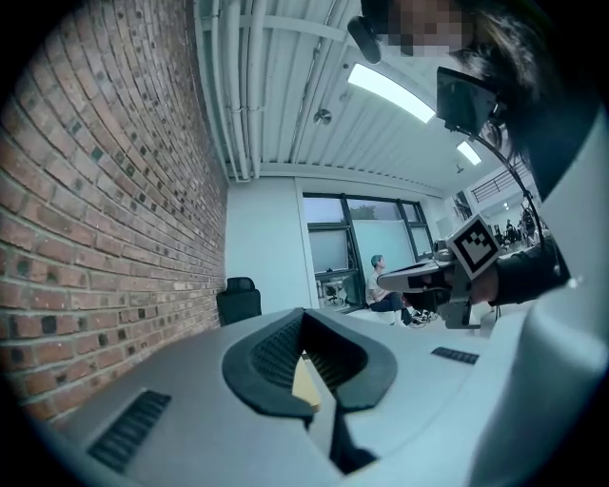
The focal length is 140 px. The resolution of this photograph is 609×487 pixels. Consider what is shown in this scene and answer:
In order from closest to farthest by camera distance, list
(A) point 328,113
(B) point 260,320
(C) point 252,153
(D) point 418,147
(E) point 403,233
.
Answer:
(B) point 260,320 < (A) point 328,113 < (C) point 252,153 < (D) point 418,147 < (E) point 403,233

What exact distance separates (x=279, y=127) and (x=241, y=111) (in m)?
0.695

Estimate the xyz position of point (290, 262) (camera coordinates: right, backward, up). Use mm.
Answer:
(-154, -1904, -299)

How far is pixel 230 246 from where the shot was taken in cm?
176.7

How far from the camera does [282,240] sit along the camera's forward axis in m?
1.964

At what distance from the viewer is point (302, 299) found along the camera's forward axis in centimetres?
178.9

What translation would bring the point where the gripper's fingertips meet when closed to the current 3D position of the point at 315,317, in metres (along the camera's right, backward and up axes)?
(0.001, 0.019, 0.000)

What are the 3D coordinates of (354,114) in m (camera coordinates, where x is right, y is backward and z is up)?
(0.690, -1.476, 1.656)

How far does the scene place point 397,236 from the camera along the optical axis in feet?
9.782

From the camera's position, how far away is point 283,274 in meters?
1.828

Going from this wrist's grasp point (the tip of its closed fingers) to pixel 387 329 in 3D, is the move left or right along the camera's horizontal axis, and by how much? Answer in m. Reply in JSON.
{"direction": "right", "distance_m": 0.040}

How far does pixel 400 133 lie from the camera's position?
1735mm

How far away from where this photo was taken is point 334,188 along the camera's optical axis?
2.697 metres

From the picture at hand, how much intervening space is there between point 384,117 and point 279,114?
4.780 ft

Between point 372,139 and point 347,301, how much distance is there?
2.809 metres

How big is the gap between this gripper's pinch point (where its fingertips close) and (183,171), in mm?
1110

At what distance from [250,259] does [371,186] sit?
2.719 m

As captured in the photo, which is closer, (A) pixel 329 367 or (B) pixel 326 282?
(A) pixel 329 367

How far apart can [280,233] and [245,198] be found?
2.508ft

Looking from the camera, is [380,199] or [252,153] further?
[380,199]

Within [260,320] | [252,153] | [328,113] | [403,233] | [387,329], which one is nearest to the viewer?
[387,329]

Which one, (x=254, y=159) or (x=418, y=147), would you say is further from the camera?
(x=418, y=147)

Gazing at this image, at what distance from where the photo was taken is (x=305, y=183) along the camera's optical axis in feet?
8.002

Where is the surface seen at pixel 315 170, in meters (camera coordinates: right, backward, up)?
(0.233, -2.367, 1.213)

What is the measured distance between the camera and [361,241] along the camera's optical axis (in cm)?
266.3

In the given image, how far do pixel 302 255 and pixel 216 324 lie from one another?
130.7cm

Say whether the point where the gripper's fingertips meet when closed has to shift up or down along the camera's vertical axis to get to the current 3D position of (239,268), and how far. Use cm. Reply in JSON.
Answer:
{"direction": "down", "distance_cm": 31.4}
